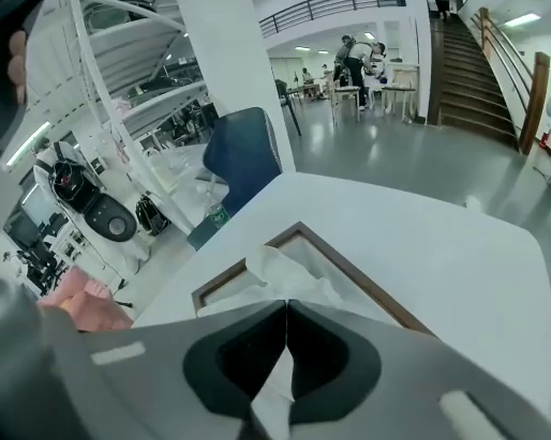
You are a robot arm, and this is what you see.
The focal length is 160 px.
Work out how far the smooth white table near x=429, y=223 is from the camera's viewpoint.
186 millimetres.
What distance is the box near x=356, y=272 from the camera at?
181 millimetres.
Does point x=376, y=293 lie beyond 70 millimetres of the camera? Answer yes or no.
Yes.
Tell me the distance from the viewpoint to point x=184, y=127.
4425 millimetres.
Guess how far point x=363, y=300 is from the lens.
156 millimetres.
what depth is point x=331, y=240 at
225 millimetres.
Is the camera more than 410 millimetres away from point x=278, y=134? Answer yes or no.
Yes.
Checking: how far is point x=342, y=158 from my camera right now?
1289 millimetres.
